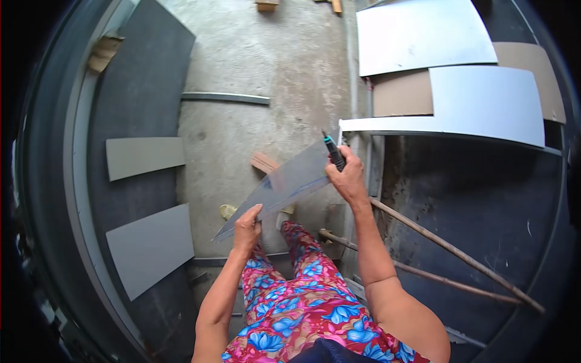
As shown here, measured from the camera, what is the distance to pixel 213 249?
3.503 feet

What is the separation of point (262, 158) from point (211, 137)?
1.114ft

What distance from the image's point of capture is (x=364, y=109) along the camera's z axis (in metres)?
0.998

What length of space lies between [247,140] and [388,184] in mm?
1118

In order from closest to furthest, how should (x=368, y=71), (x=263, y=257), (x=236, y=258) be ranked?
1. (x=236, y=258)
2. (x=263, y=257)
3. (x=368, y=71)

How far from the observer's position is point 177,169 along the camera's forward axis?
950mm

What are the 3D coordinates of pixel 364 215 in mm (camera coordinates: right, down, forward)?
(129, 62, 334)

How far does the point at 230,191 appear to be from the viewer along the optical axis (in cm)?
106.0

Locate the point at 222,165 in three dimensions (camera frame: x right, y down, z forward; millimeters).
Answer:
(-430, -99, 1031)

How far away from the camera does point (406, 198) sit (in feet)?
4.086

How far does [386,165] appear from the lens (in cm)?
142.1

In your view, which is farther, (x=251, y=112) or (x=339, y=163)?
(x=251, y=112)

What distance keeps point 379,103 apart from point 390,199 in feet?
2.533

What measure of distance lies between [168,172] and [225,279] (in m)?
0.787

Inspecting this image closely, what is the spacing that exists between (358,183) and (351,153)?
0.063 metres

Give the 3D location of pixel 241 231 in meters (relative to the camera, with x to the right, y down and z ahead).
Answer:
(-0.133, 0.118, 0.433)

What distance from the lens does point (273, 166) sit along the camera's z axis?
3.397ft

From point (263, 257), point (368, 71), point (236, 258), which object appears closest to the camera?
point (236, 258)

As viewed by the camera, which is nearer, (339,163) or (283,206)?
(339,163)

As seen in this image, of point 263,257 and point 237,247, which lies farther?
point 263,257

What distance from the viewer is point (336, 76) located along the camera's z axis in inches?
41.31

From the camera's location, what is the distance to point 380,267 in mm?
328

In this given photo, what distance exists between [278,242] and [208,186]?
1.820ft
